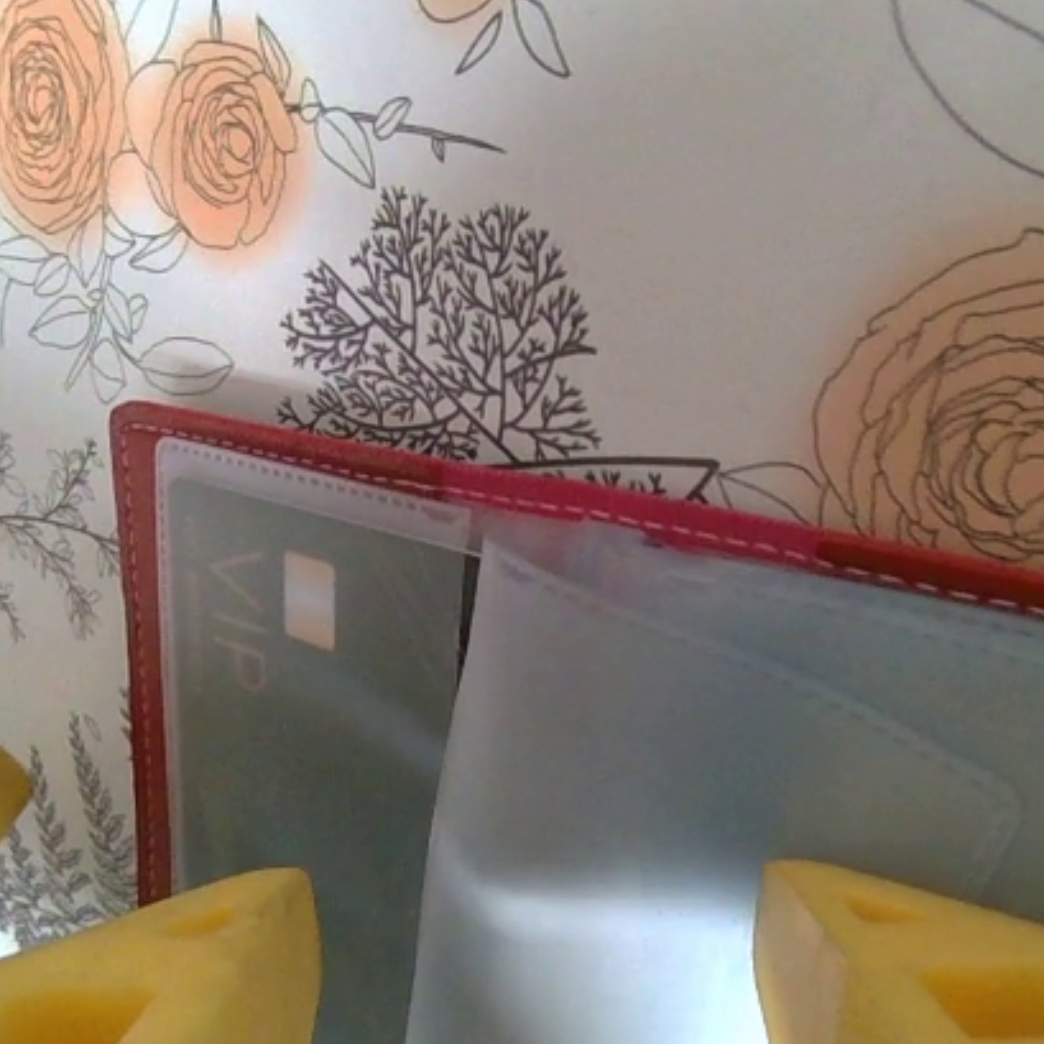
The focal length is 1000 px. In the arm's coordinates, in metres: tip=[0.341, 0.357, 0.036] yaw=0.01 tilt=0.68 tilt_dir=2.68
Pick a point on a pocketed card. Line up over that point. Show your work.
Pocketed card: pixel (317, 593)
Going straight down, the gripper lands at: (588, 872)
Offset right in the picture ≈ -0.036 m
Offset up in the picture ≈ 0.024 m
Picture right, in the arm's axes = (cos(yaw), sin(yaw)) = (cos(0.01), sin(0.01)) = (1.000, 0.010)
Picture up, in the arm's axes = (-sin(yaw), cos(yaw)) = (-0.010, 1.000)
Move = offset right * picture right + offset up * picture up = -0.036 * (1.000, 0.010) + 0.024 * (-0.010, 1.000) = (-0.036, 0.024) m
Target = tip + move = (0.341, 0.357) + (-0.036, 0.024) = (0.305, 0.381) m
Distance to move = sqrt((-0.036)^2 + 0.024^2) = 0.043 m
Lined up before moving (within 0.02 m)? 0.043 >= 0.02, so no
